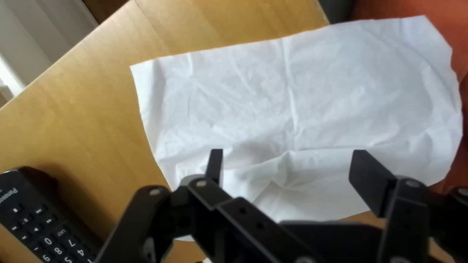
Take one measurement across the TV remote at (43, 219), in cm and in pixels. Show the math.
Physical span ≈ 4.5 cm
Edges: (18, 239), (65, 204)
Apparent span = √((65 − 18)² + (239 − 204)²) = 59 px
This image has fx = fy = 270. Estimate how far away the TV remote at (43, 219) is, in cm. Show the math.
Distance from the camera = focal length × physical span ÷ apparent span = 270 × 4.5 ÷ 59 = 20.6 cm
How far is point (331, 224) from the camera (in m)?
0.095
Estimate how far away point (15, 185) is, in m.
0.190
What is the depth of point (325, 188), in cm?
18.0
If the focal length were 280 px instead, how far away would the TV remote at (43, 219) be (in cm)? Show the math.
Distance from the camera = focal length × physical span ÷ apparent span = 280 × 4.5 ÷ 59 = 21.4 cm
